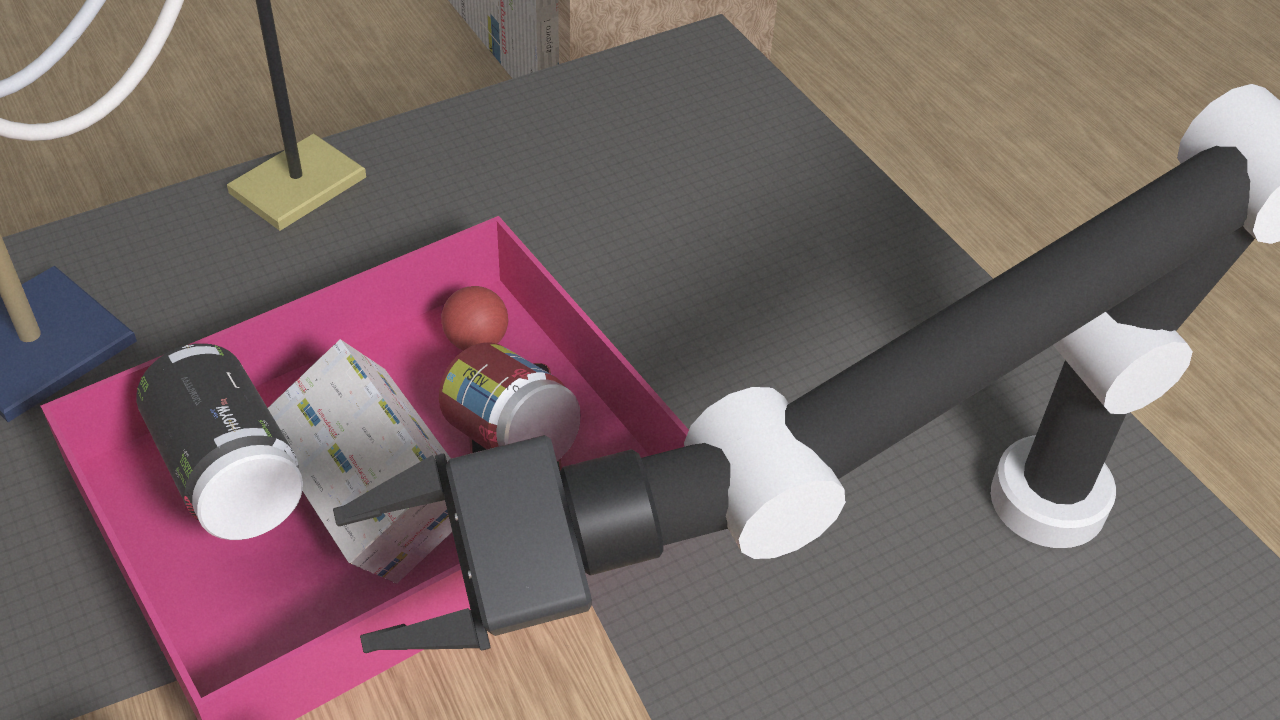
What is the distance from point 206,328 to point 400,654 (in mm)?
383

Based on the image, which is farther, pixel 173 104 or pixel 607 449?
pixel 173 104

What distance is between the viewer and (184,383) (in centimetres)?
103.0

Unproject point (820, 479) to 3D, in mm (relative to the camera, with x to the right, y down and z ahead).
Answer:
(103, 68, 804)

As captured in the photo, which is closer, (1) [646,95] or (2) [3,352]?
(2) [3,352]

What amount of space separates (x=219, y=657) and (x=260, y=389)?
0.253 meters

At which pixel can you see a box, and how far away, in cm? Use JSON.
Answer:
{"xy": [358, 452], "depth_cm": 103.9}

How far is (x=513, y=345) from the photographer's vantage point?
122.4 centimetres

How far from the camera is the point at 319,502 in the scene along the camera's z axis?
1036mm

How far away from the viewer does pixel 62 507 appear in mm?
1099

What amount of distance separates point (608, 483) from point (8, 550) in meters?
0.534

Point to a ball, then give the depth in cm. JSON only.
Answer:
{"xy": [474, 317], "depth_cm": 117.6}

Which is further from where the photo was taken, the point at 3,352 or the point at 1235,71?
the point at 1235,71

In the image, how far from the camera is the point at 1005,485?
1.103m

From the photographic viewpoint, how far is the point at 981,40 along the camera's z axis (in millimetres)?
3051

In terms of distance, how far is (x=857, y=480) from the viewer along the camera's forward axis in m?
1.143

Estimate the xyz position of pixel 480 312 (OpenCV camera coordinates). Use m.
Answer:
(-0.133, -0.040, 1.177)

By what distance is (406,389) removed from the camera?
3.892 ft

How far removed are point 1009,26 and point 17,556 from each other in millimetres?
2548
